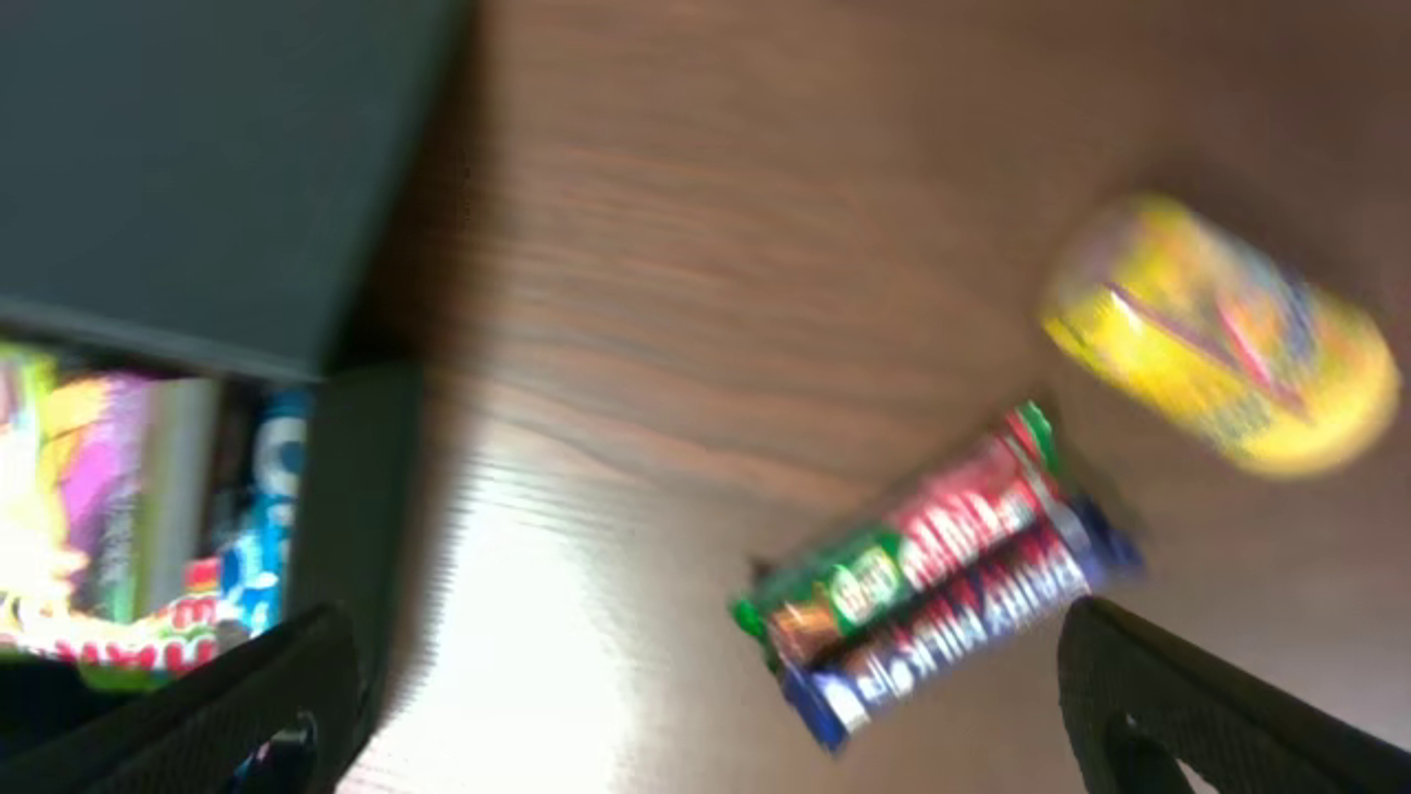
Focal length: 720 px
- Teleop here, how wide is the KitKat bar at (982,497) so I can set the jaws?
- Looks like 3.5 cm.
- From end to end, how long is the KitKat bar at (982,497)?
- Probably 13.4 cm.
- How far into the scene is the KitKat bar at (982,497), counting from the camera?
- Looks like 26.9 cm.
